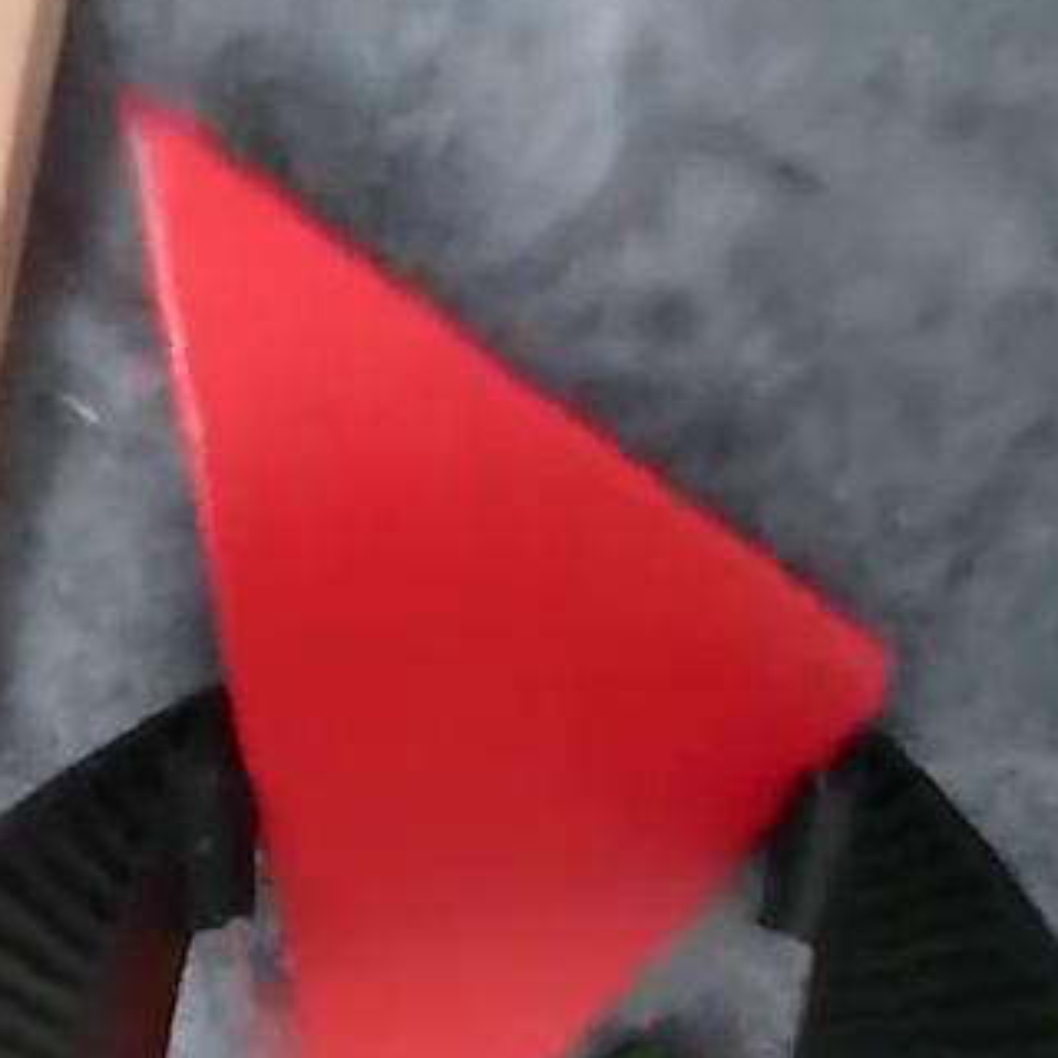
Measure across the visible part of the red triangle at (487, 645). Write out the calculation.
Actual size ≈ 4.1 cm
Edge pixels: (233, 692), (802, 587)
Size in the image = √((802 - 233)² + (692 - 587)²) = 579 px
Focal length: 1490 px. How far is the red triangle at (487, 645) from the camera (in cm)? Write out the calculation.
Distance from the camera = focal length × actual size / size in the image = 1490 × 4.1 / 579 = 10.6 cm
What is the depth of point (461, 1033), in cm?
11.8
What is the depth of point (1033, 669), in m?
0.12
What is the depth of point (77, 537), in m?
0.11
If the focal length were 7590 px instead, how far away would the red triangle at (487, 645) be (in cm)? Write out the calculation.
Distance from the camera = focal length × actual size / size in the image = 7590 × 4.1 / 579 = 53.7 cm
